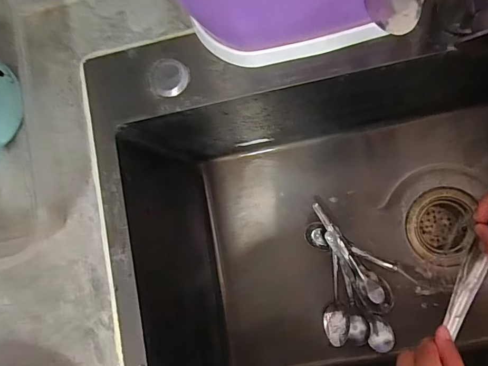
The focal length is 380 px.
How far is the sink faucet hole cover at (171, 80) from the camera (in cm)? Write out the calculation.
Edge pixels: (148, 77), (190, 77)
Real size ≈ 4.2 cm
Size in the image = 190 - 148 = 42 px
Depth = focal length * real size / size in the image = 380 * 4.2 / 42 = 38.0 cm
